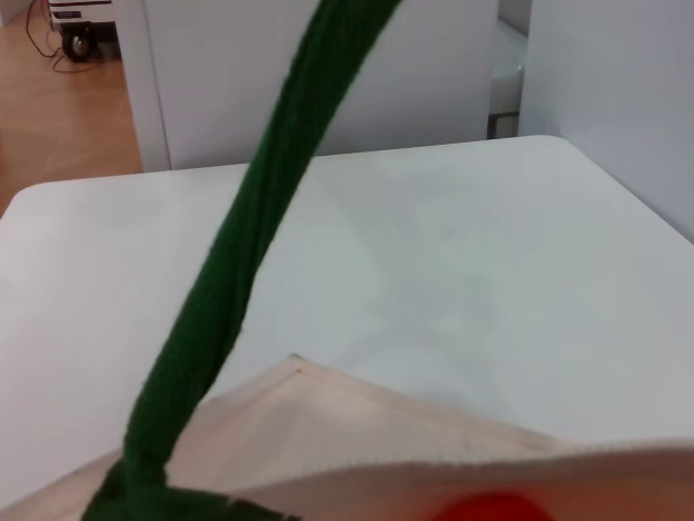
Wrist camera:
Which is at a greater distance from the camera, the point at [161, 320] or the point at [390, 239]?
point at [390, 239]
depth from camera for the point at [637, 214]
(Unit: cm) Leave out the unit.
56.8
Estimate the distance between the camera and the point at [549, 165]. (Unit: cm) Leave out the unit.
66.2
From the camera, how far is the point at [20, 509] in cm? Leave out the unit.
33.4
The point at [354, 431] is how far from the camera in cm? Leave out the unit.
36.6
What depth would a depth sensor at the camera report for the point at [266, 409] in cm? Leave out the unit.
38.2
